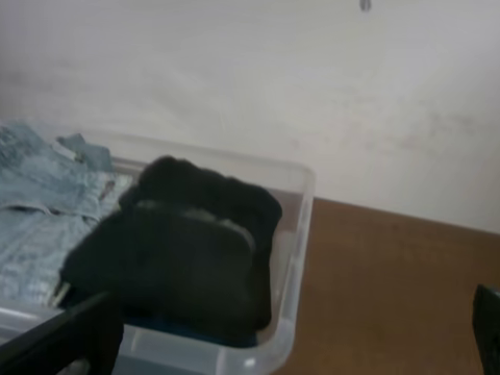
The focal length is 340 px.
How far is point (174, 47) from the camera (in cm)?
59.5
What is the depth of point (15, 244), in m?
0.248
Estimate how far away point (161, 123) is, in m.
0.653
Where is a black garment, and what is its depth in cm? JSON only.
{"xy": [179, 267], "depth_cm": 20.8}
